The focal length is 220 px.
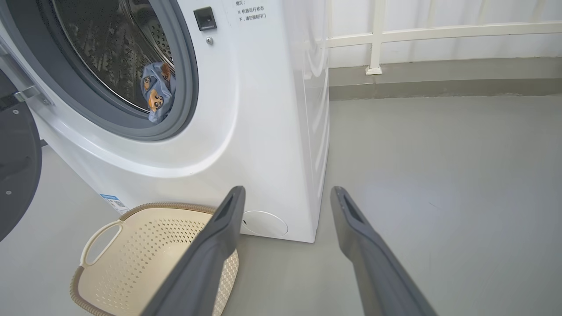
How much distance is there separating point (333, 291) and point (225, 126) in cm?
34.3

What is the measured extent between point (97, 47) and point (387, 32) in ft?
2.93

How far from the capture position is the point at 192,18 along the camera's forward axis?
22.5 centimetres

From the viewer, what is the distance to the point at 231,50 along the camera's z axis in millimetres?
234

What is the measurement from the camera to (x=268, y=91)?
245 mm

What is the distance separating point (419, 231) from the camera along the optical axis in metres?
0.44

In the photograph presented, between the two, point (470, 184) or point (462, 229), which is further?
point (470, 184)

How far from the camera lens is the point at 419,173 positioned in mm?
566

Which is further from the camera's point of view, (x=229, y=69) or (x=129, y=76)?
(x=129, y=76)

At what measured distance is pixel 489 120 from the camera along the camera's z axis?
2.250 feet

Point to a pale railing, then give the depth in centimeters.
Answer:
[438,30], 76.3 centimeters

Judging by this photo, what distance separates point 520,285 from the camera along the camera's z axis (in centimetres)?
33.5

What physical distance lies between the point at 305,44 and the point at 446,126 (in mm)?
661

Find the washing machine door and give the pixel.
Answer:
[17, 163]

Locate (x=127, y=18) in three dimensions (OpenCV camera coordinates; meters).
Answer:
(-0.374, -0.341, 0.494)

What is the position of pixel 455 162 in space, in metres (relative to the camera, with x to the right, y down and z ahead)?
(0.468, 0.009, 0.574)

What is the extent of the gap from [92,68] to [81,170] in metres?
0.23

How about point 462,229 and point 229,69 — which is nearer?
point 229,69

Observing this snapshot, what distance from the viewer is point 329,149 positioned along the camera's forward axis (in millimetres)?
686
